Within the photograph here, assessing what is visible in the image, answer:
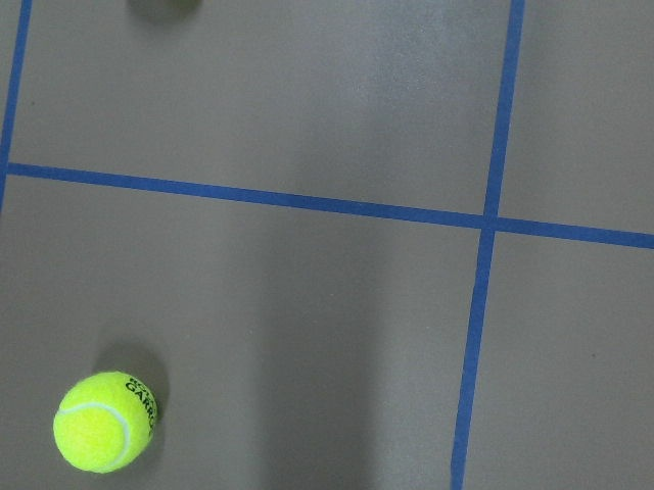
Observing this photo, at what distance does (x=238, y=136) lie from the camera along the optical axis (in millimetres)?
371

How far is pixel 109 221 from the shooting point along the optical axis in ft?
1.26

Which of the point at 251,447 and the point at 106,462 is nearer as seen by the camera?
the point at 106,462

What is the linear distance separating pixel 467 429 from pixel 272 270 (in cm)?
18.6

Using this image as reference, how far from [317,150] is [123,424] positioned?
0.24 m

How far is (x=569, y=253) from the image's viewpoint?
0.34 metres

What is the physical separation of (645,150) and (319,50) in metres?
0.25

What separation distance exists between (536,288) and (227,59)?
0.961 feet

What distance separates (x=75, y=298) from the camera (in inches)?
15.27

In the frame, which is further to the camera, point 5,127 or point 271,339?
point 5,127

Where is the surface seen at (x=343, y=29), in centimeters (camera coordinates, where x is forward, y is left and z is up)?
(36.1, -1.3, 16.4)

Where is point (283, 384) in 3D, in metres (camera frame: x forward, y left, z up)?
(0.362, 0.034, -0.108)

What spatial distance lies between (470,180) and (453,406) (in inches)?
6.55

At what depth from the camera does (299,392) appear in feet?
1.18

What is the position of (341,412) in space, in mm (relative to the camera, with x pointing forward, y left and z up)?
(355, -11, -128)

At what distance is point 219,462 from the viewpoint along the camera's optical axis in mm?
367

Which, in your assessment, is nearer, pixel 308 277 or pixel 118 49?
pixel 308 277

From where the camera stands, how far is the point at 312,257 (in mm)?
361

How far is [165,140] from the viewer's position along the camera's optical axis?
380mm

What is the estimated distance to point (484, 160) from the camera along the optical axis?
13.56 inches

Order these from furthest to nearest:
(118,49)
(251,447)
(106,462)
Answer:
(118,49) > (251,447) > (106,462)

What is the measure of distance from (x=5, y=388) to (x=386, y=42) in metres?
0.42

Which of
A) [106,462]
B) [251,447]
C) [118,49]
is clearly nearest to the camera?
[106,462]
